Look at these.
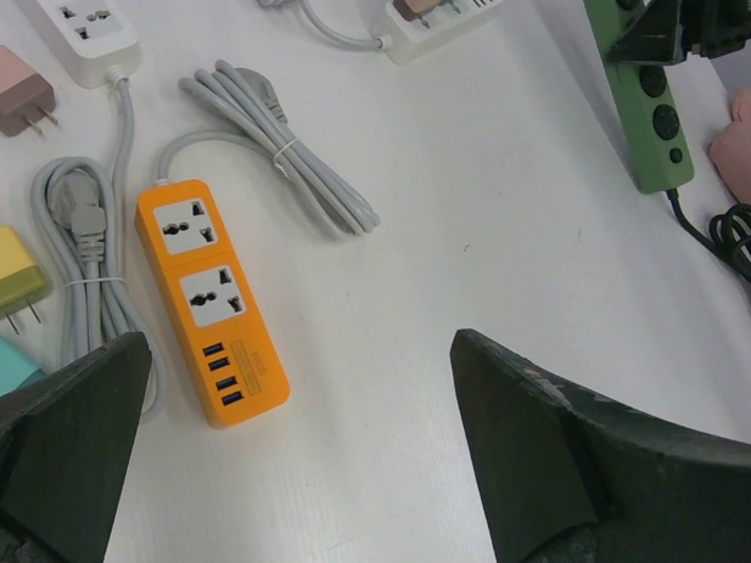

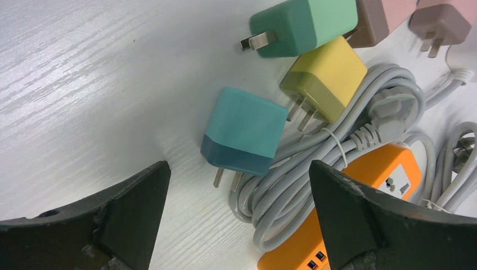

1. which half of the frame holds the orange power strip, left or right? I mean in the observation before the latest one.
Left
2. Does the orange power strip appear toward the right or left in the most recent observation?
Right
